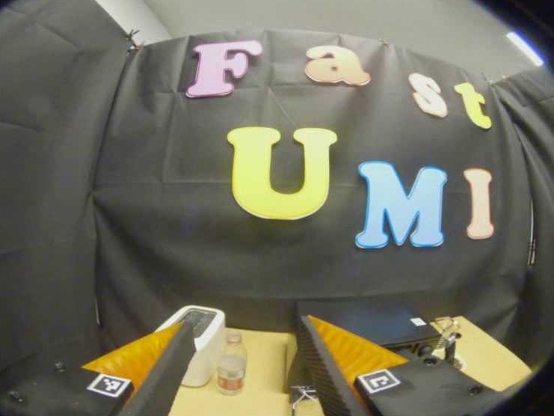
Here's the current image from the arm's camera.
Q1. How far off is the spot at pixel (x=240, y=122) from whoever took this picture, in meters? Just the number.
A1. 0.786

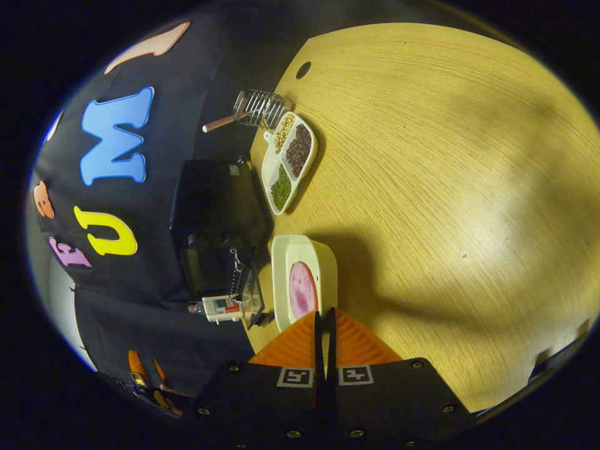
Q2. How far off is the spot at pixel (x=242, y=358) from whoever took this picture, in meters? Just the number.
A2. 1.106

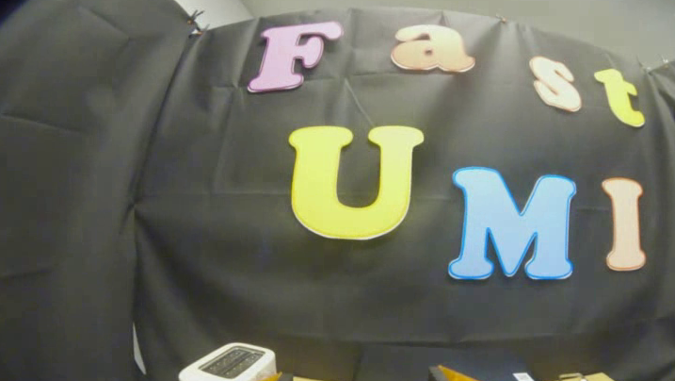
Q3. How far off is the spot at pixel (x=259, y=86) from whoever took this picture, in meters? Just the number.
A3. 0.920

